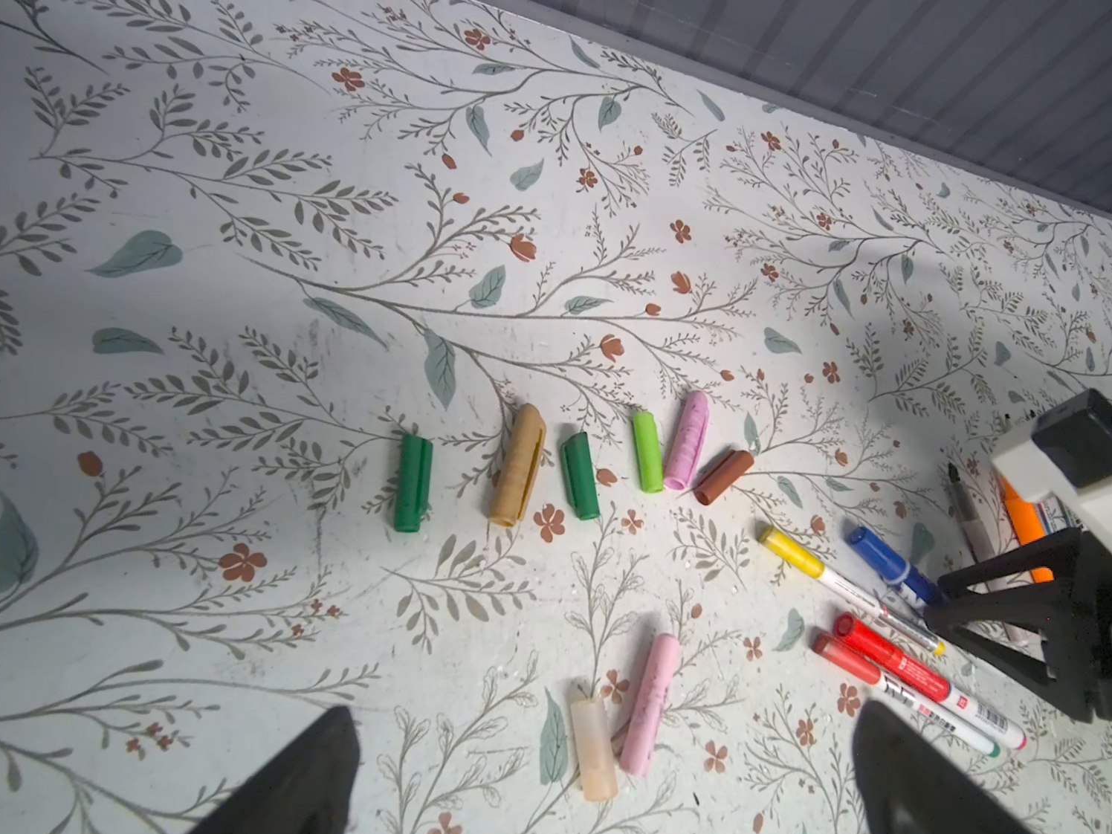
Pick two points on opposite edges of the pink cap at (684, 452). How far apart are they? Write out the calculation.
Physical size ~ 5.8 cm
Opposite edges: (676, 489), (700, 391)
Apparent size = sqrt((700 - 676)**2 + (489 - 391)**2) = 101 px
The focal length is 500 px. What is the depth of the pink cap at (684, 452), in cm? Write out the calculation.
Distance = focal length * physical size / apparent size = 500 * 5.8 / 101 = 28.7 cm
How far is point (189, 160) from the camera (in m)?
0.235
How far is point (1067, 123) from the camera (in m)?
0.545
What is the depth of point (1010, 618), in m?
0.272
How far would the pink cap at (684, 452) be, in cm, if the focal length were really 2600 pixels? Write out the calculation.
Distance = focal length * physical size / apparent size = 2600 * 5.8 / 101 = 149.3 cm
